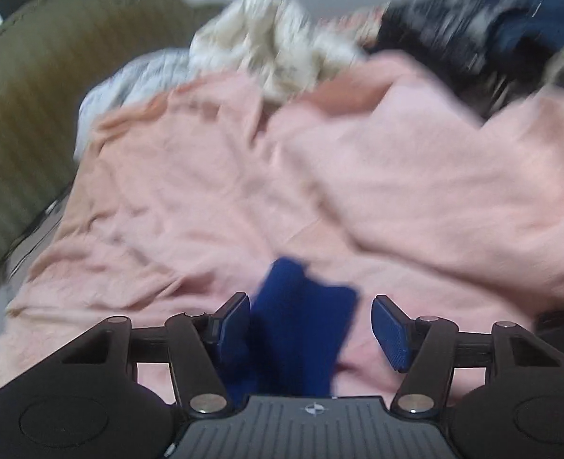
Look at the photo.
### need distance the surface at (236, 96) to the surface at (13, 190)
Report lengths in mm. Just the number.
1252

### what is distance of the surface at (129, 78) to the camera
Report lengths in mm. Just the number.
657

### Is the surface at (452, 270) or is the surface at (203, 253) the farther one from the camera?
surface at (203, 253)

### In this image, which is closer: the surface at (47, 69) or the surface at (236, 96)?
surface at (236, 96)

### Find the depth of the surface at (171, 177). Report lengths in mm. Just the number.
438

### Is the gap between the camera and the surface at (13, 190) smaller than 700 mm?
no

